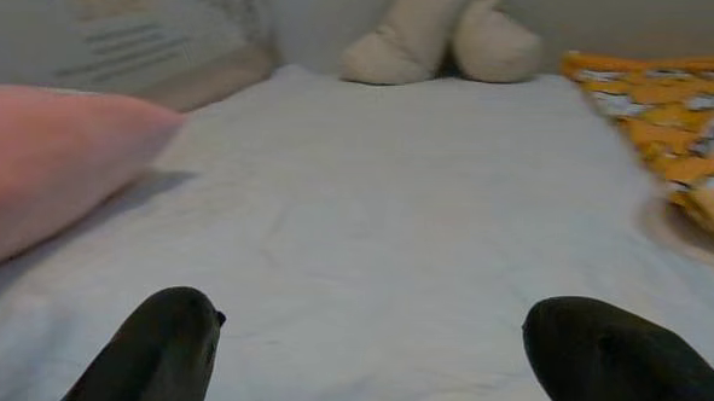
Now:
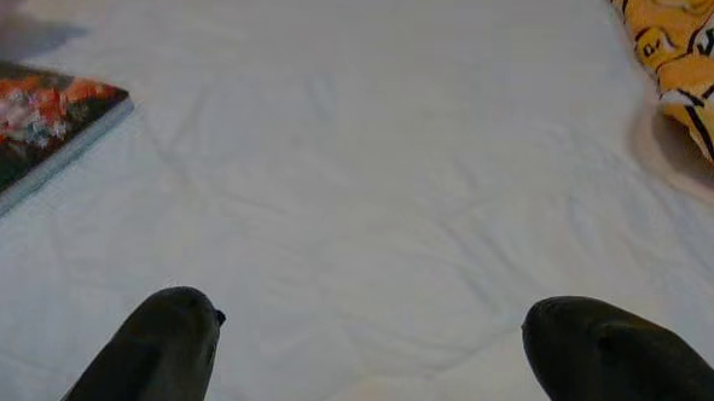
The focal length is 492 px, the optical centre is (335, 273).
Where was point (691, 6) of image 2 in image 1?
[685, 125]
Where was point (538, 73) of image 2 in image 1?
[556, 180]
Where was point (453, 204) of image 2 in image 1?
[491, 274]
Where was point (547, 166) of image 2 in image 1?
[569, 244]
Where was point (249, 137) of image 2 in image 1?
[322, 235]
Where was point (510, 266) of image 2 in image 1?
hidden
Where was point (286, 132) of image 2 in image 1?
[351, 231]
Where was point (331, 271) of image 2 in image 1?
[394, 322]
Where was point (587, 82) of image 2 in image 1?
[600, 184]
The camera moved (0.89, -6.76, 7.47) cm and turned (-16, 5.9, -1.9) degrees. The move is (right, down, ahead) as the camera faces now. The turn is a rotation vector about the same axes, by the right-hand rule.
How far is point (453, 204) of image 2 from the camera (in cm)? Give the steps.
Same point in image 1: (491, 274)
Lens distortion: small
Without the rotation = (491, 274) rotated by (16, -5.9, 1.9) degrees = (443, 139)
Disparity in y = 139 − 204 = -65 px
Pixels from centre = 139 − 273 = -134 px
Depth = (focal length × move down − pixels from centre × move ahead) / disparity = (492 × (-6.76) − (-134) × 7.47) / (-65) = (-3325.92 − (-1000.98)) / (-65) = -2324.94 / (-65) = 35.8 cm
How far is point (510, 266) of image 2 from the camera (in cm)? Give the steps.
Same point in image 1: hidden, so can't triangulate
Estimated depth ≈ 32.5 cm
